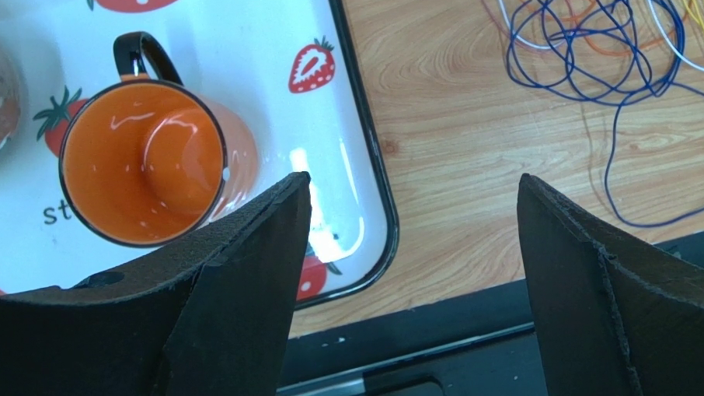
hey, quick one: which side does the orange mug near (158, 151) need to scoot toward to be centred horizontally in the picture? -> Right.
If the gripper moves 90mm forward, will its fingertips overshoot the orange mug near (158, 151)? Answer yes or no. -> No.
